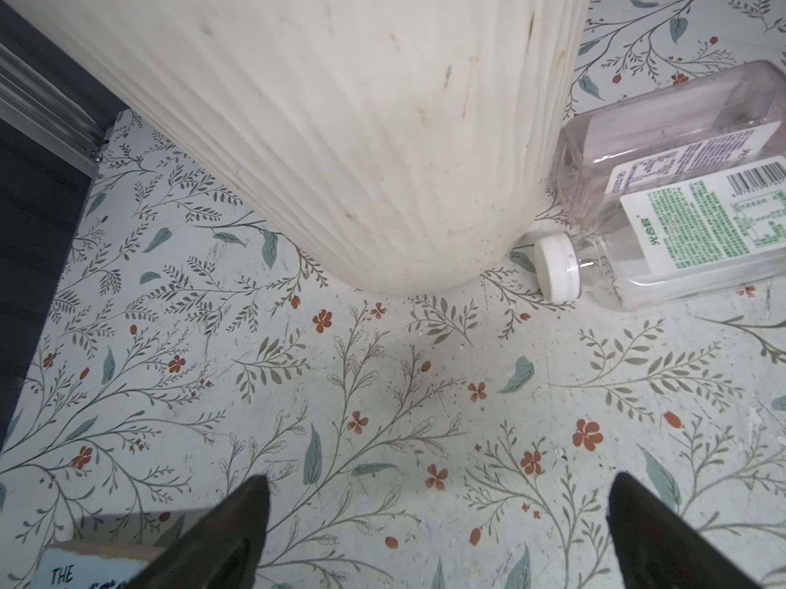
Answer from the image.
Q1. Find the gripper displacement, left-right and up-down in the camera view, that aligns it with the white cap @ [557, 263].
A1. 70mm right / 14mm up.

Q2. With 200mm more along my pointing direction, would I still be short of the white cap @ [557, 263]? Yes or no?
A2. No.

